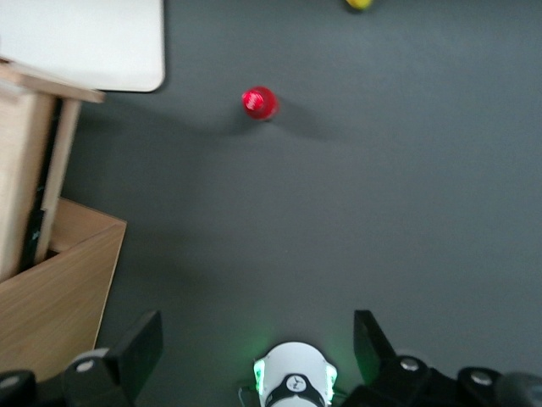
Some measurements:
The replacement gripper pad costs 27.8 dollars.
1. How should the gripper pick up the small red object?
Grip it gently from both sides.
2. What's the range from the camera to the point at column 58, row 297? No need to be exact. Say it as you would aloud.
twenty-one inches
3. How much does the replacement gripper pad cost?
27.8 dollars
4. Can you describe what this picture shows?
A robot's black gripper and a white device with green lights are seen over a plain grey surface, with a small red object, part of a yellow one, an open wooden drawer and the corner of a white panel.
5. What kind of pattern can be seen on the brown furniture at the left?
It has a light wood grain pattern.
